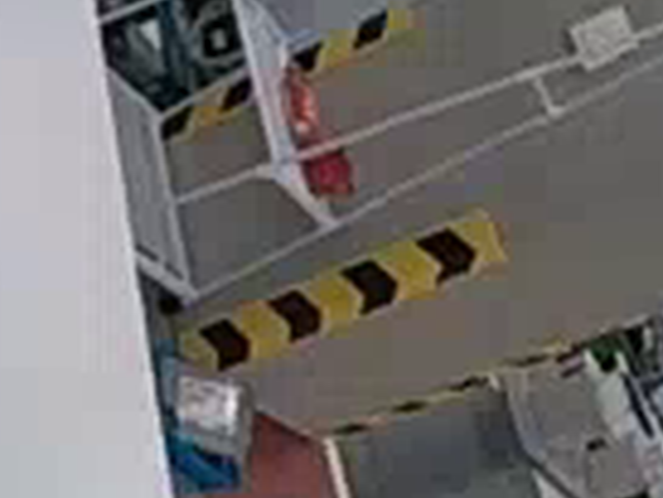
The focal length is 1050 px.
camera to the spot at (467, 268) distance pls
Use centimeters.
About 234.7 cm
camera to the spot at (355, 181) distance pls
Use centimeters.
About 245.6 cm
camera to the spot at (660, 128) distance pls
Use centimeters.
About 222.7 cm
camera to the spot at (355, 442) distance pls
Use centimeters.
About 353.6 cm
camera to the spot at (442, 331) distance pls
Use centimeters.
About 264.3 cm
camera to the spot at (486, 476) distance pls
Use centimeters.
About 535.0 cm
